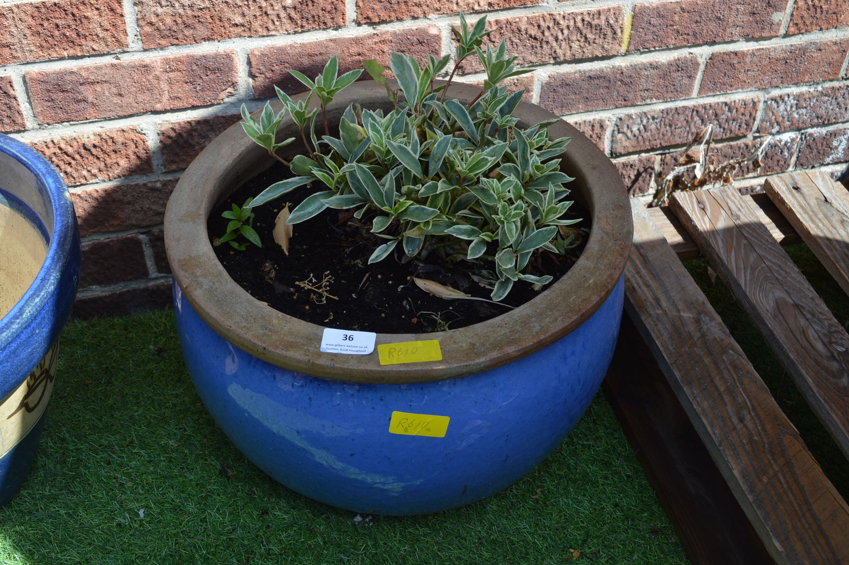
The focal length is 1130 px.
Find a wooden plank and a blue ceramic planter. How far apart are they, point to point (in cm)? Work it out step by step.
Wooden plank: at (677, 459), depth ≈ 115.1 cm
Blue ceramic planter: at (409, 401), depth ≈ 94.2 cm
Difference in the image plane ≈ 28.2 cm
Depth difference = 115.1 - 94.2 = 20.9 cm
Straight-line distance = sqrt(difference in the image plane^2 + depth difference^2) = sqrt(28.2^2 + 20.9^2) = 35.1 cm
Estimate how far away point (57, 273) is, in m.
0.96
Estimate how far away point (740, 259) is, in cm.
123.9
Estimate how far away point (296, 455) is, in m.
1.00
